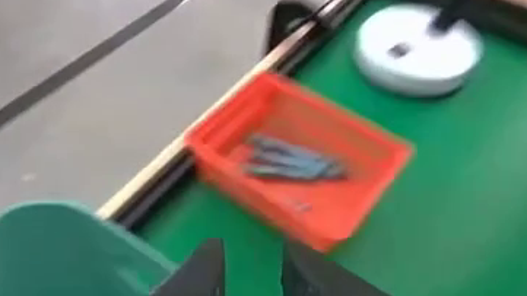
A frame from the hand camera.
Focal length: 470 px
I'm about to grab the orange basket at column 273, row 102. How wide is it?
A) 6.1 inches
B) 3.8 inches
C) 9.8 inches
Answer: A)
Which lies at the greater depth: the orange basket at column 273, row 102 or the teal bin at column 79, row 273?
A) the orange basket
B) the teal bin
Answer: A)
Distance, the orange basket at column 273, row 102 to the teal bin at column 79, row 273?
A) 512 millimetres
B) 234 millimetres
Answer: B)
